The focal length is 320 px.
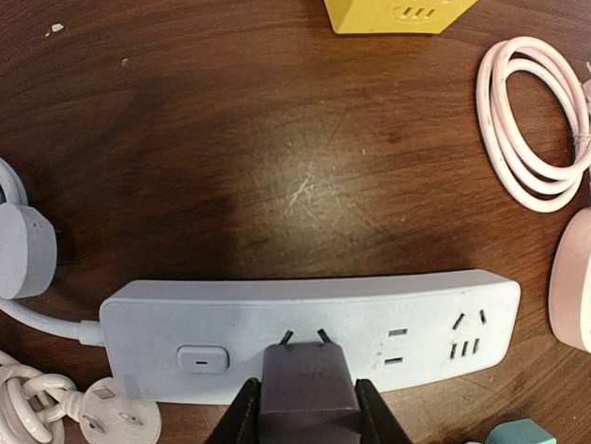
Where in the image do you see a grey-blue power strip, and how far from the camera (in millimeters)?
(305, 330), 104 millimeters

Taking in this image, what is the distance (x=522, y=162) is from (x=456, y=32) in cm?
8.3

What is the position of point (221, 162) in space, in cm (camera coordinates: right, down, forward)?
(-3.1, -2.5, 12.8)

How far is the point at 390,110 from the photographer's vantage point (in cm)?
13.7

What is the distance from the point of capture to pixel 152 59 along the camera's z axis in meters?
0.122

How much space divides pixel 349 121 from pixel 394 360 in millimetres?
102

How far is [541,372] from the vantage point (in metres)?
0.161

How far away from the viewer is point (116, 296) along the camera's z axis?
0.322 feet

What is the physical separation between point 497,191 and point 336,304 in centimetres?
11.4

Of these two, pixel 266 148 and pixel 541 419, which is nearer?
pixel 266 148

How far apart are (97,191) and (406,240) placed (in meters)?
0.142

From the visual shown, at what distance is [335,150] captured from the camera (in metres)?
0.134

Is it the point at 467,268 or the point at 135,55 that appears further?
the point at 467,268

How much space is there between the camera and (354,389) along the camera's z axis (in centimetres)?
8.1

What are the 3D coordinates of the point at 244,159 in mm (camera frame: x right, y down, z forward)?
(-21, -26, 130)

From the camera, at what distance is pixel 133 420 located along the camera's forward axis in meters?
0.099

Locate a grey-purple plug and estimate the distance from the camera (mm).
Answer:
[305, 371], 88 mm

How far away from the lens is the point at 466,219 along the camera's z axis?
14.5cm
